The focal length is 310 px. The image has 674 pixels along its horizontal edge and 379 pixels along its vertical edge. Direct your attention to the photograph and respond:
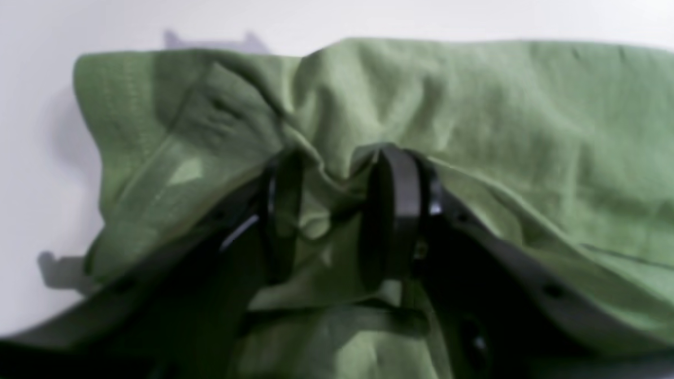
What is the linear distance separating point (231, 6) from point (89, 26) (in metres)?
0.047

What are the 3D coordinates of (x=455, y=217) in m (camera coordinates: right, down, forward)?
(0.031, 0.007, 0.079)

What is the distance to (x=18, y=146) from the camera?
10.3 centimetres

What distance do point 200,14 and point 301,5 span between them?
3.4cm

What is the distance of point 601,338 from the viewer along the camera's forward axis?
4.8 cm

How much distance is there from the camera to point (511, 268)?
62 millimetres

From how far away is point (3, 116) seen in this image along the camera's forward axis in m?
0.101

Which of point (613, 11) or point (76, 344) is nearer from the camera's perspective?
point (76, 344)

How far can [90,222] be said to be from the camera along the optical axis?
110 mm

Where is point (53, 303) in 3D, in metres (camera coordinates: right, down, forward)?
(-0.103, 0.041, 0.112)

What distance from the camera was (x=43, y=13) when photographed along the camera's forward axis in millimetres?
102

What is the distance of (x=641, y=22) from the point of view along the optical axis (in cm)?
11.6

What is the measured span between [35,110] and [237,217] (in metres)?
0.083

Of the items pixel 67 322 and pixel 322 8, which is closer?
pixel 67 322

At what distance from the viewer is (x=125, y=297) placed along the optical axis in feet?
0.193

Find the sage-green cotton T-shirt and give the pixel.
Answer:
(488,111)

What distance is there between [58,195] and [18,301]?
41mm
